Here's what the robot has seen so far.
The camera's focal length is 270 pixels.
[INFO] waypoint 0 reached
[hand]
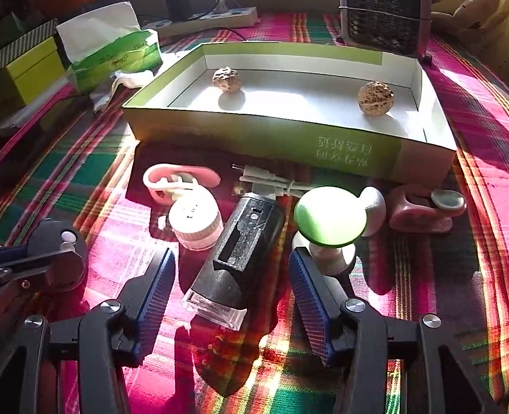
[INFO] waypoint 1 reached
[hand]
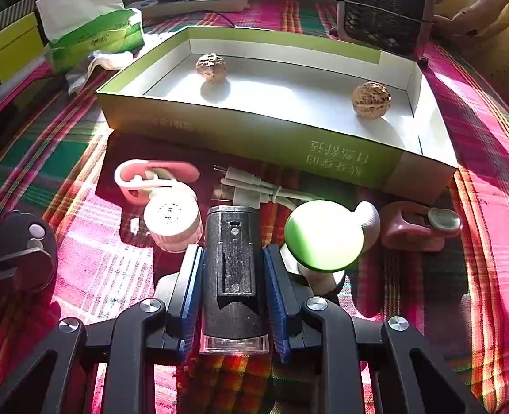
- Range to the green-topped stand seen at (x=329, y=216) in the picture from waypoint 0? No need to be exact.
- The camera is separated from the green-topped stand seen at (x=329, y=216) in the picture from waypoint 0 by 0.12 m.
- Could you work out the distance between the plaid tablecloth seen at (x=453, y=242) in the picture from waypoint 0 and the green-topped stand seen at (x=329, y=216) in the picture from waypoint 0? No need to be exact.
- The green-topped stand seen at (x=329, y=216) in the picture from waypoint 0 lies at a distance from the plaid tablecloth seen at (x=453, y=242) in the picture from waypoint 0 of about 0.09 m.
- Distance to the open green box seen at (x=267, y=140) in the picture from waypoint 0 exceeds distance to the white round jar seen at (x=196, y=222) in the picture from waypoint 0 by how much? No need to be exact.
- The extra depth of the open green box seen at (x=267, y=140) in the picture from waypoint 0 over the white round jar seen at (x=196, y=222) in the picture from waypoint 0 is 0.03 m.
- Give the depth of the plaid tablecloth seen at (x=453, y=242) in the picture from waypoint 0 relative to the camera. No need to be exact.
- The z-distance from the camera to the plaid tablecloth seen at (x=453, y=242) in the picture from waypoint 0 is 0.13 m.
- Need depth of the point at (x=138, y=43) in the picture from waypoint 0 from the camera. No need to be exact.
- The range from the camera to the point at (x=138, y=43) in the picture from waypoint 0 is 0.31 m.
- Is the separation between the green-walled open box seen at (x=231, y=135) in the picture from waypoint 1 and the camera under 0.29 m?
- Yes
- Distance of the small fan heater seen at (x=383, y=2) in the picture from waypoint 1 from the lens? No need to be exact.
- The camera's distance to the small fan heater seen at (x=383, y=2) in the picture from waypoint 1 comes out to 0.21 m.
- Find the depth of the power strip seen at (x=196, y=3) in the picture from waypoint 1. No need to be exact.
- From the lens, the power strip seen at (x=196, y=3) in the picture from waypoint 1 is about 0.37 m away.
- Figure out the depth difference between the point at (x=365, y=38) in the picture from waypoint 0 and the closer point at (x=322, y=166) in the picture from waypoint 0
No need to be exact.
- The range offset of the point at (x=365, y=38) in the picture from waypoint 0 beyond the point at (x=322, y=166) in the picture from waypoint 0 is 0.10 m.
